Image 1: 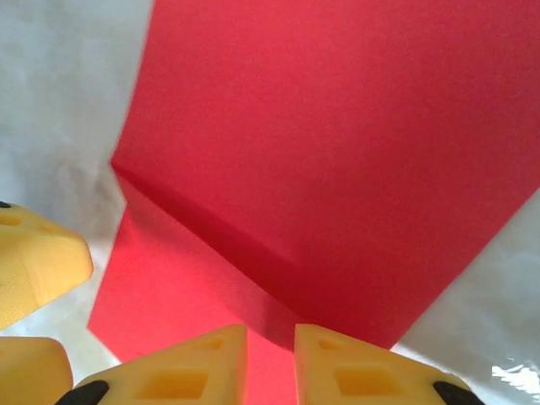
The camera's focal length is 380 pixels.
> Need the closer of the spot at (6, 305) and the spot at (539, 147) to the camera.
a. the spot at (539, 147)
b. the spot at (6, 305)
a
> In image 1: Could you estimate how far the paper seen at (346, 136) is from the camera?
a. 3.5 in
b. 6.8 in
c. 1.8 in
a
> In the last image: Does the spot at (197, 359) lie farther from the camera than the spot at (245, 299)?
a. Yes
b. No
b
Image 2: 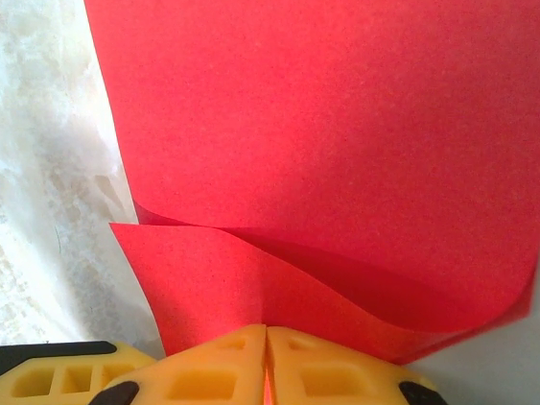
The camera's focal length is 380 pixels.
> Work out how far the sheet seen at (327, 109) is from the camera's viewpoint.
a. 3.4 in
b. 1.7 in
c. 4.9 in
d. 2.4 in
d
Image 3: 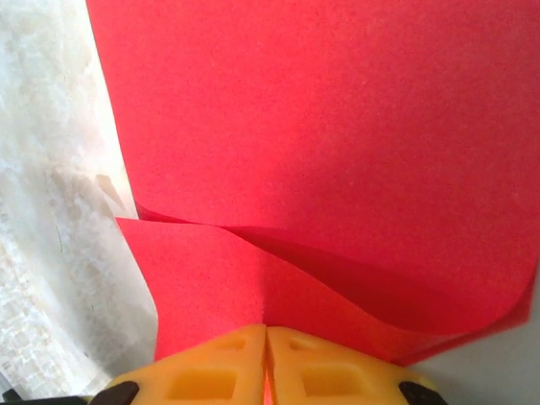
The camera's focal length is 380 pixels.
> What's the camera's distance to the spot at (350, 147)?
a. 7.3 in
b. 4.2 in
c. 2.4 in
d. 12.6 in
c
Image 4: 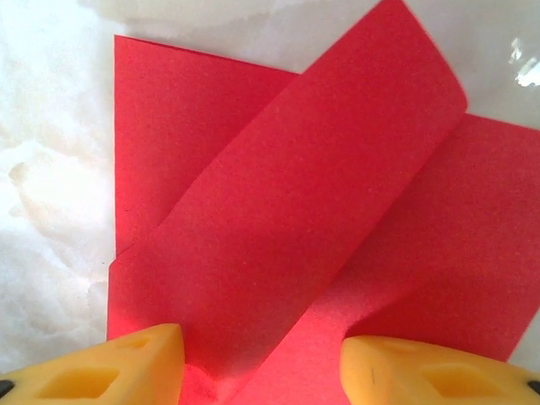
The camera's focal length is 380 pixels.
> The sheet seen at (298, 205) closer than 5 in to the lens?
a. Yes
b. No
a
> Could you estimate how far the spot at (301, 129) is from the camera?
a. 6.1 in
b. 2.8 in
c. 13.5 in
b
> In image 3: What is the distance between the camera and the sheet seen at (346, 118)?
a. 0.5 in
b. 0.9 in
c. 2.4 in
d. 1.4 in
c
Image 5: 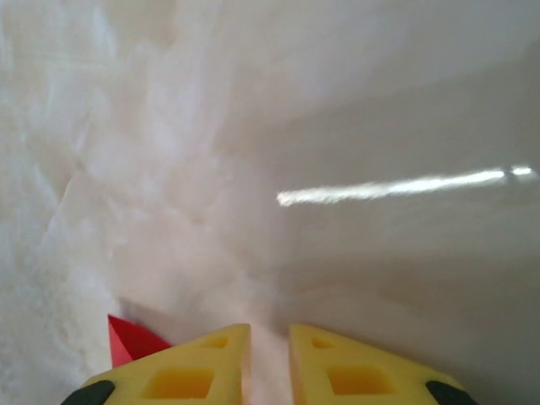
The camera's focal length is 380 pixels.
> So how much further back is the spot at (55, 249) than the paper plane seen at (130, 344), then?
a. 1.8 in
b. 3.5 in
a
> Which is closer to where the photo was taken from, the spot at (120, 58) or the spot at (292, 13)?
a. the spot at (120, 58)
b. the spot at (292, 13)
b
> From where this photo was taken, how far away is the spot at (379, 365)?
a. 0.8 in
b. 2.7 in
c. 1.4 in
b
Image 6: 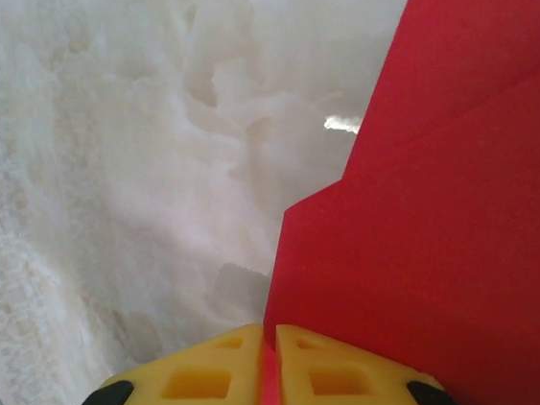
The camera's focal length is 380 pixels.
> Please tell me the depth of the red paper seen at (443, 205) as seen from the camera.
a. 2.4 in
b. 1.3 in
a
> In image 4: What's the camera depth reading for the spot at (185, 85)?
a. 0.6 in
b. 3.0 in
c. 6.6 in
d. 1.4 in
b
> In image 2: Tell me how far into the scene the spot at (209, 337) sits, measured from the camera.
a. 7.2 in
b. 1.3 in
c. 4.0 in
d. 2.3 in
c
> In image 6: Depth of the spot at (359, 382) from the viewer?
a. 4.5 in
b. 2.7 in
b
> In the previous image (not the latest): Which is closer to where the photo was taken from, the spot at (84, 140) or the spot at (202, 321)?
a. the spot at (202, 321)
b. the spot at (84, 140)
a
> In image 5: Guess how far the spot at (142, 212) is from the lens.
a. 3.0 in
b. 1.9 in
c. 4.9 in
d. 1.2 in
c
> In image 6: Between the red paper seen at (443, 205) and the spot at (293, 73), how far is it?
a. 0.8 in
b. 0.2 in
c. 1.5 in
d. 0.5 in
c
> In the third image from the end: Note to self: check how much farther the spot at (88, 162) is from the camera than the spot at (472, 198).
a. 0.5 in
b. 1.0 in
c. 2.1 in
b
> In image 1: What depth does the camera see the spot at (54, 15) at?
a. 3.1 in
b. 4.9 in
b
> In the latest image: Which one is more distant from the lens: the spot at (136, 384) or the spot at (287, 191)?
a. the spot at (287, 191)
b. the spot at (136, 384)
a
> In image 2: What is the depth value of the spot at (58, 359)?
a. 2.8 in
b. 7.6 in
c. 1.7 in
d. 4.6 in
d
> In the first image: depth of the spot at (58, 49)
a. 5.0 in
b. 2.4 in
a
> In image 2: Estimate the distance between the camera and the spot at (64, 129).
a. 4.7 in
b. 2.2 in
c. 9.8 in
a
